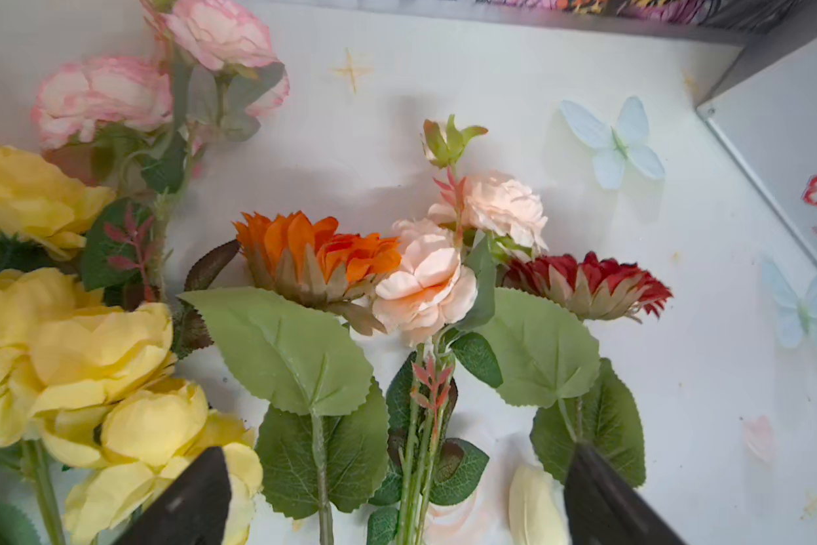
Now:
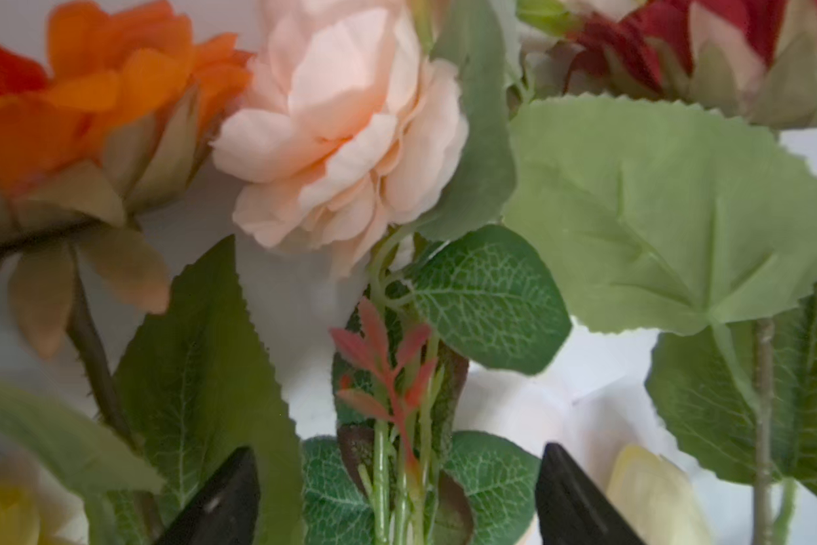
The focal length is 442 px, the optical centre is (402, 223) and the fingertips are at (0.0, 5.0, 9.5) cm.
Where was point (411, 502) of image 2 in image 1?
[428, 459]
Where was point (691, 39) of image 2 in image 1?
[549, 276]
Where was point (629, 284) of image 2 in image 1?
[525, 378]
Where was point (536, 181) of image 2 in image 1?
[491, 321]
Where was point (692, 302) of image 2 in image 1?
[550, 387]
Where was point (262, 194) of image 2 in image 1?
[383, 304]
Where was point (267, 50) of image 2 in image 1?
[406, 251]
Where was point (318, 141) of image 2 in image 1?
[420, 287]
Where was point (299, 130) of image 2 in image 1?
[416, 282]
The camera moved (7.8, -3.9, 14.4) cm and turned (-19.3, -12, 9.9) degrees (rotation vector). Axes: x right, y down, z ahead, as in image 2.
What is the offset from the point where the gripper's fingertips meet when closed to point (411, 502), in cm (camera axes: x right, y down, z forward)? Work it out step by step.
In image 1: (428, 459)
Lens distortion: small
Corrected for the turn = (428, 459) rotated by (19.3, 12, -9.9) degrees = (542, 282)
Shift in y = 282 - 502 = -220 px
Pixels from centre = 282 - 223 = 59 px
Depth = (focal length × move down - pixels from centre × move ahead) / shift = (442 × (-3.9) - 59 × 14.4) / (-220) = (-1723.8 - 849.6) / (-220) = -2573.4 / (-220) = 11.7 cm
Right of the camera ≈ 0.2 cm
Down from the camera ≈ 6.9 cm
From the fingertips = (right, down, depth) - fingertips = (0.2, 6.9, 11.7) - (0.0, 5.0, 9.5) = (0.2, 1.9, 2.2) cm
Between the fingers? no
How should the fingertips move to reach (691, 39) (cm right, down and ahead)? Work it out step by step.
In image 1: (549, 276)
Lens distortion: small, but non-square pixels can throw off triangulation
Estimated depth ≈ 10.0 cm
Right of the camera ≈ 6.6 cm
Down from the camera ≈ -3.9 cm
From the fingertips = (right, down, depth) - fingertips = (6.6, -3.9, 10.0) - (0.0, 5.0, 9.5) = (6.6, -8.9, 0.5) cm
Between the fingers? no
